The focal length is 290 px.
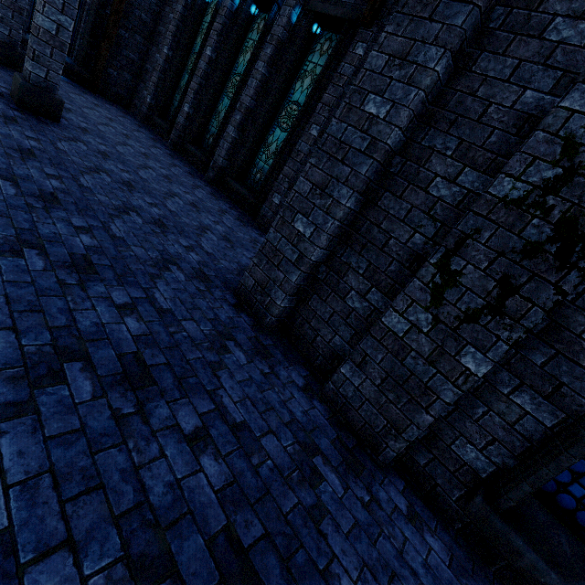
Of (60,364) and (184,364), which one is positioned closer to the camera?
(60,364)

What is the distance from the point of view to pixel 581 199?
2.19 m

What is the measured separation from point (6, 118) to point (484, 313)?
7858 mm

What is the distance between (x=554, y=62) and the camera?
2.53m

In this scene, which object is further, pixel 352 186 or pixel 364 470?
pixel 352 186

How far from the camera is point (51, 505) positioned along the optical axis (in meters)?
1.47

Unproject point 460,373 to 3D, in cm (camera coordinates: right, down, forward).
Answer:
(150, 72, 262)

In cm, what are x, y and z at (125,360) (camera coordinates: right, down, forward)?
(-136, 56, 239)

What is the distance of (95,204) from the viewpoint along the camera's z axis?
4309mm

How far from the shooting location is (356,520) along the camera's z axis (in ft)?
7.68

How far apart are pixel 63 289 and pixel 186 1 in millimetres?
14031

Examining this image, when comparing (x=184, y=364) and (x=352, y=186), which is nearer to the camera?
(x=184, y=364)

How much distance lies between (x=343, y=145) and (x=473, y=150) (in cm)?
132

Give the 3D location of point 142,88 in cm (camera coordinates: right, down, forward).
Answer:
(-660, -897, 1284)

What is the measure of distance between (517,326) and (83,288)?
3.87 meters

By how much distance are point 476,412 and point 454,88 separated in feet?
10.6

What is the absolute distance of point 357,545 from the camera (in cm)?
217

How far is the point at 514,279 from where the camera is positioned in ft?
7.92

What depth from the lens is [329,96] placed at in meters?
7.21

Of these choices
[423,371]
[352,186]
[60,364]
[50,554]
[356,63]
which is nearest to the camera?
[50,554]

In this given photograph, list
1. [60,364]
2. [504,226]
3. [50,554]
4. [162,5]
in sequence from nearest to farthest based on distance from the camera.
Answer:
[50,554] < [60,364] < [504,226] < [162,5]

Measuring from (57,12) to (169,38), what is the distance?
304 inches

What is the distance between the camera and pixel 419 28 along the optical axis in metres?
2.92
